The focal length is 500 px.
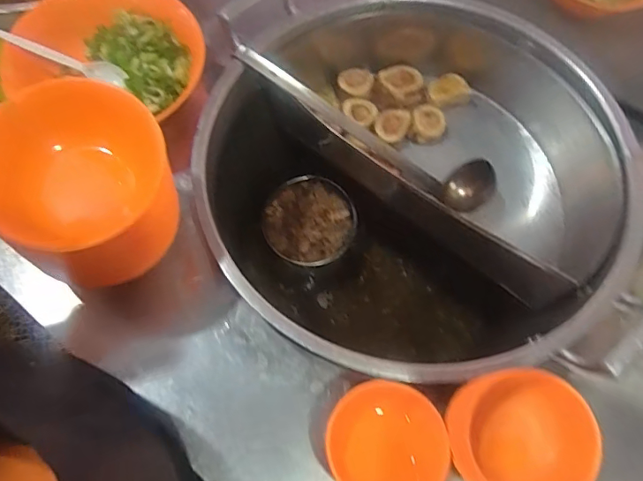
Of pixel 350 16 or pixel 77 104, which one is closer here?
pixel 77 104

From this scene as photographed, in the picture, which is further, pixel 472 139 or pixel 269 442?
pixel 472 139

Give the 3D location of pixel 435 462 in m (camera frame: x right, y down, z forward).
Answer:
(0.098, 0.191, 0.426)

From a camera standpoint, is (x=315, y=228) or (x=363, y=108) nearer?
(x=363, y=108)

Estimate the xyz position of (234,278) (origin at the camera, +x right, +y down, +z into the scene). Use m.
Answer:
(-0.086, 0.038, 0.484)

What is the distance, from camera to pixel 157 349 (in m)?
0.492

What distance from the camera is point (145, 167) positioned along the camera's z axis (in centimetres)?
41.5

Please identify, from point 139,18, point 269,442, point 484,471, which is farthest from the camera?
point 139,18

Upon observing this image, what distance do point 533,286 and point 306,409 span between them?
1.022 feet

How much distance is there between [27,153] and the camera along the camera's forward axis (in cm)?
42.4

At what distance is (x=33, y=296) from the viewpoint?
1.767ft

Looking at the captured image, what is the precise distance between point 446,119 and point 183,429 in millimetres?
522

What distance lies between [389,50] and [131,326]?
19.88 inches

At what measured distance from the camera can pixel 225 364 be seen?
0.494 meters

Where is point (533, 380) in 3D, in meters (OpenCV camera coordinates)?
(0.180, 0.120, 0.431)

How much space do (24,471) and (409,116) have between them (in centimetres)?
59.6

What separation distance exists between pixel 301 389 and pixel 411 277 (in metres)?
0.403

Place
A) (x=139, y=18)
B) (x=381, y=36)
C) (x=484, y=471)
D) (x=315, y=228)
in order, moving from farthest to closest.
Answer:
(x=315, y=228), (x=381, y=36), (x=139, y=18), (x=484, y=471)

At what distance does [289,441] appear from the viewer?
1.552ft

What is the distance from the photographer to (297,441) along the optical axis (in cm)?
47.4

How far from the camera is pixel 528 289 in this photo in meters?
0.610

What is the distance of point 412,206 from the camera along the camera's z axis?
0.724 meters

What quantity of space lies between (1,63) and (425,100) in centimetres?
55.5
